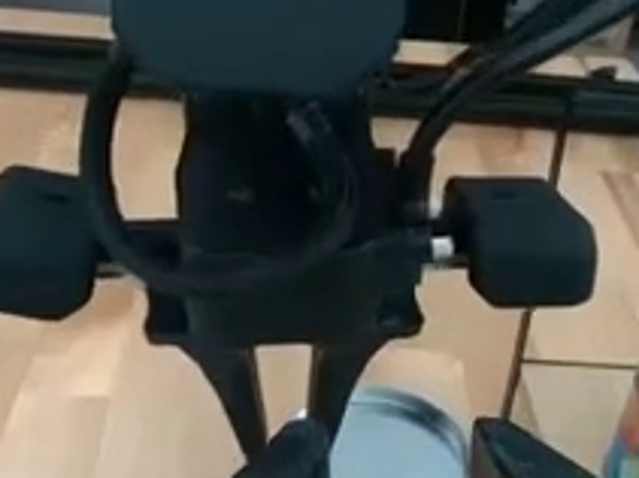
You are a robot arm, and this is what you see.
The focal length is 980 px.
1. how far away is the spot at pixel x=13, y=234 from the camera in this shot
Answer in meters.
0.284 m
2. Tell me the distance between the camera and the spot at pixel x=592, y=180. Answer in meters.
0.759 m
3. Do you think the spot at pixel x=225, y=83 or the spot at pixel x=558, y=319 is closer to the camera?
the spot at pixel x=225, y=83
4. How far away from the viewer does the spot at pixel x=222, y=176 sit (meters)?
0.250 m
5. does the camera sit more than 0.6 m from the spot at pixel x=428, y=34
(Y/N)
Y
